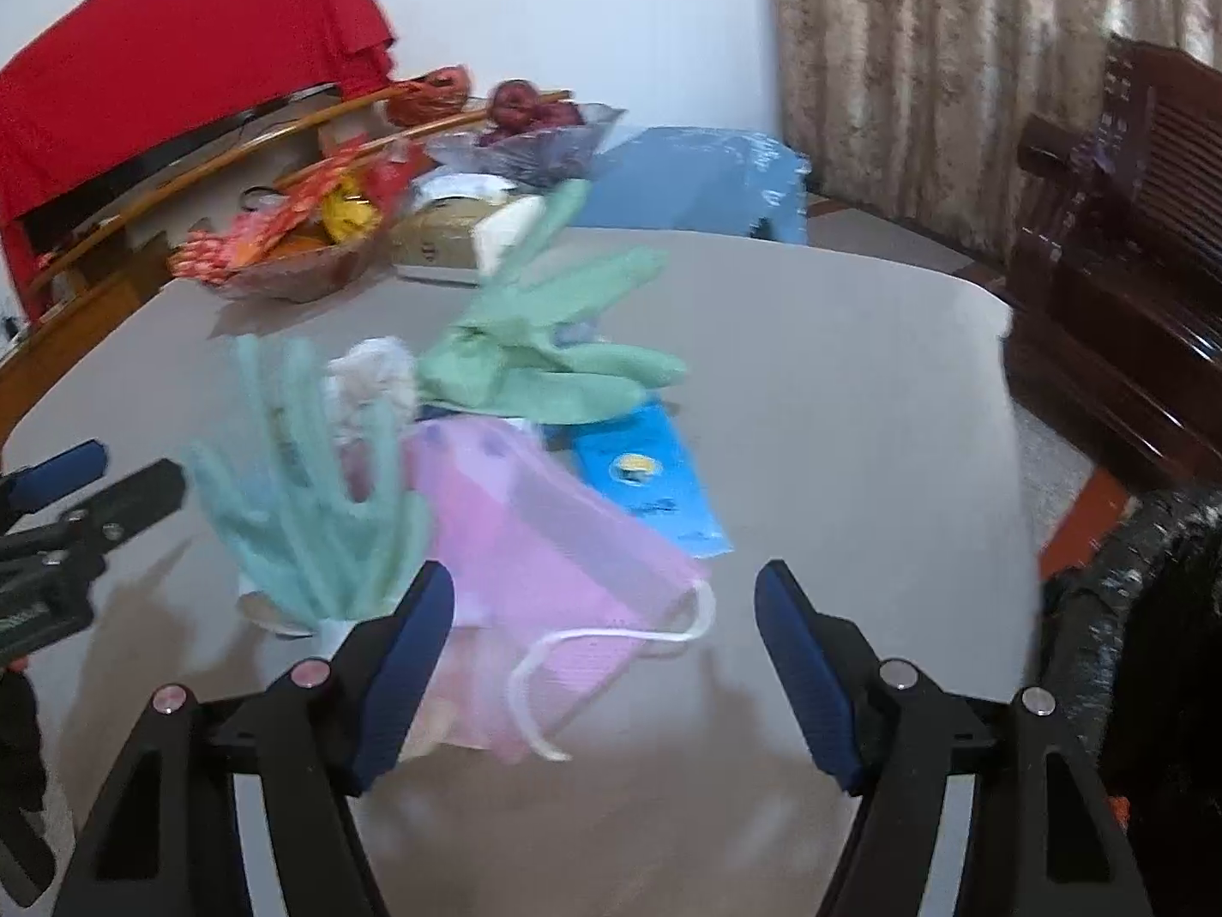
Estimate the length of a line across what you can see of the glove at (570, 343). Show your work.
True size ~ 9.2 cm
Opposite edges: (488, 278), (643, 401)
Apparent size = sqrt((643 - 488)**2 + (401 - 278)**2) = 198 px
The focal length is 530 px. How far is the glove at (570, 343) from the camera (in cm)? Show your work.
Distance = focal length * true size / apparent size = 530 * 9.2 / 198 = 24.6 cm
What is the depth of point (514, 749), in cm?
15.0
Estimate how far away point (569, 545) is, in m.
0.175
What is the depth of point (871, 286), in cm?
33.9
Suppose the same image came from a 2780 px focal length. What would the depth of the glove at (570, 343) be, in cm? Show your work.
Distance = focal length * true size / apparent size = 2780 * 9.2 / 198 = 129.2 cm
